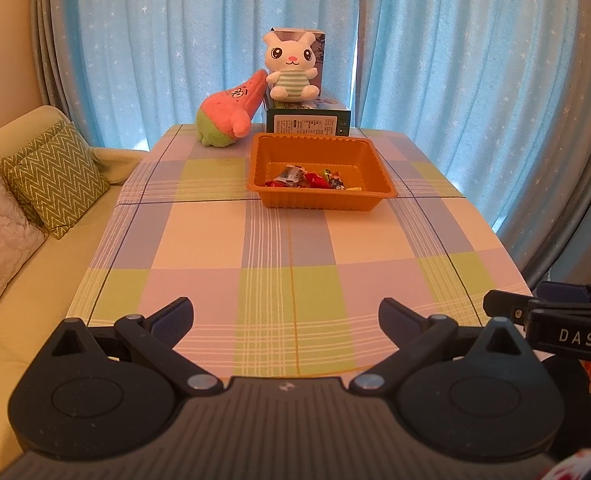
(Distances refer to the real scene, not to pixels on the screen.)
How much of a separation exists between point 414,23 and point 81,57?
1.402 meters

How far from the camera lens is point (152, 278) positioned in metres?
0.393

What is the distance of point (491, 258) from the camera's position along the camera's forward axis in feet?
1.548

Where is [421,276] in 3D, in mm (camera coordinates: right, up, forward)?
(206, -61, 434)

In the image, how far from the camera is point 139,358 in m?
0.070

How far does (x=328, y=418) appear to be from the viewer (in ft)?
0.163

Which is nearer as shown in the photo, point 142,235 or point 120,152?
point 142,235

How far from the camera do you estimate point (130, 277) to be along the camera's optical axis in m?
0.388

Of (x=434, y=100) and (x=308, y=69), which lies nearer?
(x=308, y=69)

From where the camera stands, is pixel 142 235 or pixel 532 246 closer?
pixel 142 235

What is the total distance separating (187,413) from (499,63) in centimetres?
116.7

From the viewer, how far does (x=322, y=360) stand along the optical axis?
0.328 metres

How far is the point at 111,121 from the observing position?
1.076m

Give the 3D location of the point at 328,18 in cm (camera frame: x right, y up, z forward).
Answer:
(10.4, 66.5, 66.6)

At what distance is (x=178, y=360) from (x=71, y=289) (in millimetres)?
947

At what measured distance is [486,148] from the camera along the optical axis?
886mm

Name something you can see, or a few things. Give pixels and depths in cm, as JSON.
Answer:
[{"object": "dark green box", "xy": [307, 121], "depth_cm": 62.9}, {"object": "white bunny plush", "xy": [291, 68], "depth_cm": 57.1}, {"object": "pink plush", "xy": [231, 111], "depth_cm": 64.8}, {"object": "orange tray", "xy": [377, 161], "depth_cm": 56.5}]

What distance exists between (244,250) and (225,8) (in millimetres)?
856
